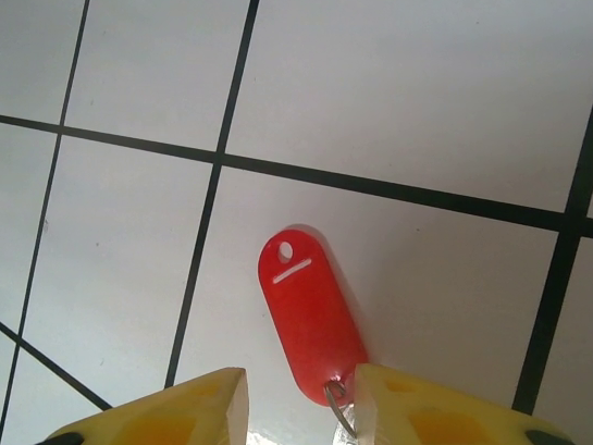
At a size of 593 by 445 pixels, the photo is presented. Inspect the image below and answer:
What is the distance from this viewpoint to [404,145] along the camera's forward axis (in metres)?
0.109

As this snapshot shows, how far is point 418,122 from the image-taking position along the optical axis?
107mm

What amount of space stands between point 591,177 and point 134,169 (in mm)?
144

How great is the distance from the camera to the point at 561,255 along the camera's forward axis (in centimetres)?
8.8

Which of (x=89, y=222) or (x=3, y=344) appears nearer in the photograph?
(x=89, y=222)

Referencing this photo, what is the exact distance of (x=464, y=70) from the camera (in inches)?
4.03

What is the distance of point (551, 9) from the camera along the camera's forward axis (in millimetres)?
94

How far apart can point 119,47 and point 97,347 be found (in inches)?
4.79

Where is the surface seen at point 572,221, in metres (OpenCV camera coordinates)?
(0.057, 0.000, 0.088)

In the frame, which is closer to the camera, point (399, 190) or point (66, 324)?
point (399, 190)

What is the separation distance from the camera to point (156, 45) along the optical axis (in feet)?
0.536

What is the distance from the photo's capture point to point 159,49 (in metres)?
0.162

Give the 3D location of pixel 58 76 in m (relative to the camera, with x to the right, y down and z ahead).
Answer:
(-0.111, -0.068, 0.199)

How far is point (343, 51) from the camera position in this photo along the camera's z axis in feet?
0.394

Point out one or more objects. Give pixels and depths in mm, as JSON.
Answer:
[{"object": "red key tag", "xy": [312, 312], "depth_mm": 113}, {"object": "worktop", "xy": [433, 95], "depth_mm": 106}]

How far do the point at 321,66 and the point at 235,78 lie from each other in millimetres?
32

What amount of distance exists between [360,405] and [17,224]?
19.5 cm

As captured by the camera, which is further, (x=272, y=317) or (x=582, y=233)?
(x=272, y=317)
